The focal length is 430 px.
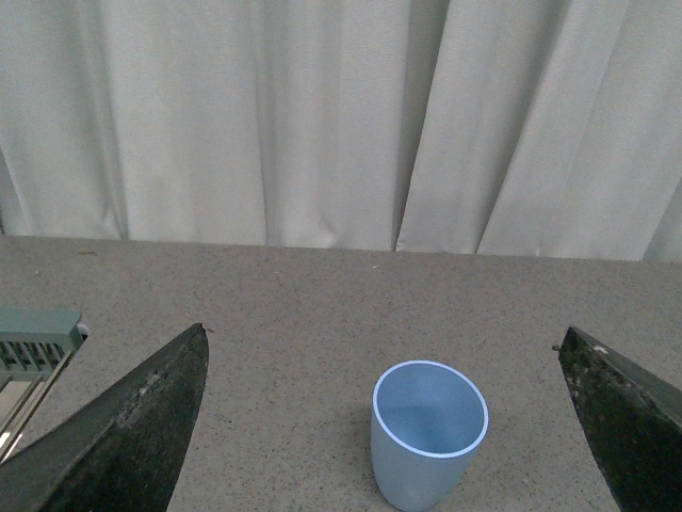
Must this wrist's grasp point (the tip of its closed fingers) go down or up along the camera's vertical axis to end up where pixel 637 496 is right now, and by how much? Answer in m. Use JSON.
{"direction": "down", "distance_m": 0.021}

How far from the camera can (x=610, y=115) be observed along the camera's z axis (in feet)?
1.800

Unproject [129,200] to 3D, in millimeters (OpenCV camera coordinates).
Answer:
(-302, -89, 605)

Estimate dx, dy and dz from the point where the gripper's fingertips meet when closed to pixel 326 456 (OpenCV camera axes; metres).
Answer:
(-0.021, 0.147, 0.268)

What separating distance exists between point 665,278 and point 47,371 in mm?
833

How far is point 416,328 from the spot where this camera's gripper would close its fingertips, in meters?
0.420

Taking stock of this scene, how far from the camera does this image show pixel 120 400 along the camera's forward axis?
0.234 feet

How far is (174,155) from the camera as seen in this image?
56.8cm

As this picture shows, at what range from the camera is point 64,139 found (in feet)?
1.821

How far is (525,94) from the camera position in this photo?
0.540 meters

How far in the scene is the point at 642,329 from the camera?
53.9 centimetres

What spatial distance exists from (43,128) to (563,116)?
664mm

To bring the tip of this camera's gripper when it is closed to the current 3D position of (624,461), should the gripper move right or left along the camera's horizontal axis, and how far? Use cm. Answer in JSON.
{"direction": "right", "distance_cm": 4.4}

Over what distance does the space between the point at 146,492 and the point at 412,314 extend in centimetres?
47.4

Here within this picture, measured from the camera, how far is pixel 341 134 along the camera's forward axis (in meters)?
0.555

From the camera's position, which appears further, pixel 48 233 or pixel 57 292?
pixel 48 233

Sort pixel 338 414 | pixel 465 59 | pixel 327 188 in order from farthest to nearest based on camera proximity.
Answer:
pixel 327 188, pixel 465 59, pixel 338 414

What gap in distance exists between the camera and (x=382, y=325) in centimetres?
51.0

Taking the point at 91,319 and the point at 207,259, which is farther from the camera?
the point at 207,259

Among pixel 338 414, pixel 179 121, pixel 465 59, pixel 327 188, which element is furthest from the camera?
pixel 327 188

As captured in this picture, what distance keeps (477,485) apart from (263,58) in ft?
1.659

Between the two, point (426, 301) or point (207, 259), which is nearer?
point (426, 301)

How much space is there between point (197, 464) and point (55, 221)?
46.0 centimetres

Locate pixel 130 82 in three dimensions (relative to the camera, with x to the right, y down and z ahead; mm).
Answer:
(-256, -219, 514)

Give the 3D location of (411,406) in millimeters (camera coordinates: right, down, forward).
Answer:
(58, 118, 348)

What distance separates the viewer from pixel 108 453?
0.064m

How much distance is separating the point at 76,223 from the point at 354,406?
1.634ft
